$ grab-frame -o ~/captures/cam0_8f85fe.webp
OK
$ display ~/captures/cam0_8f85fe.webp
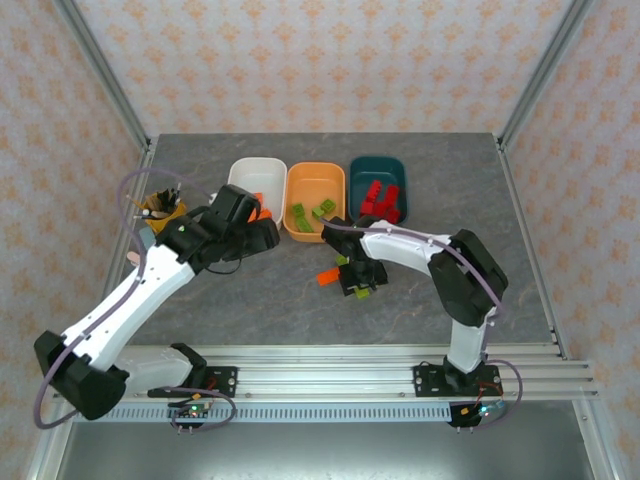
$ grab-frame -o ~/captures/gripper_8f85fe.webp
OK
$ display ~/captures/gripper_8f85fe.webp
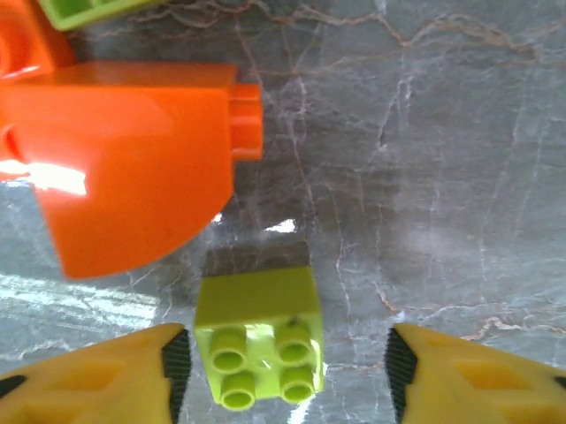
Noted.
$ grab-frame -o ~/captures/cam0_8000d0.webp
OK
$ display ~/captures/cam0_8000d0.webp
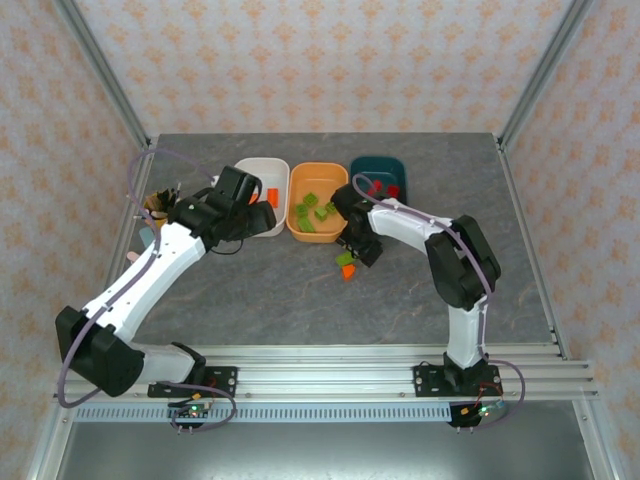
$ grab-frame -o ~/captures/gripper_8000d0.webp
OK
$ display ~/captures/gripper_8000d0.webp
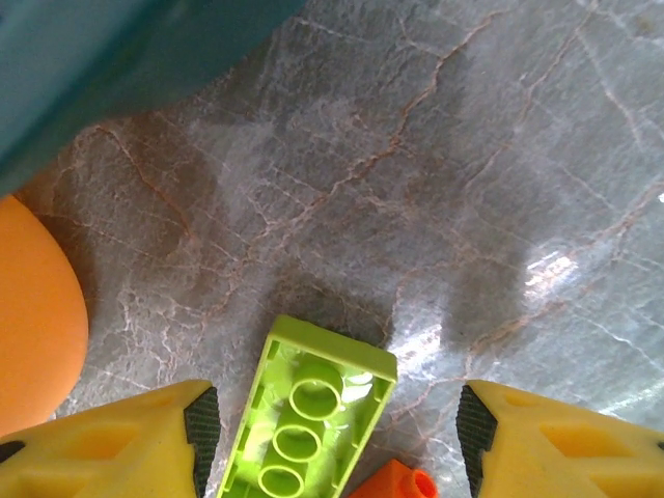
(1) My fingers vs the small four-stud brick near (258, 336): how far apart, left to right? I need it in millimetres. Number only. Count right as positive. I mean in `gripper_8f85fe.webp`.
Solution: -7
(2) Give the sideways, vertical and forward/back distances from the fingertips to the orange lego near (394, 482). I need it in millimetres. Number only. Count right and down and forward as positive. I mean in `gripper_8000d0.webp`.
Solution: (16, 38, 5)
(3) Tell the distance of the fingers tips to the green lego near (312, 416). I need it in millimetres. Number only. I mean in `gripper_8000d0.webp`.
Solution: 12
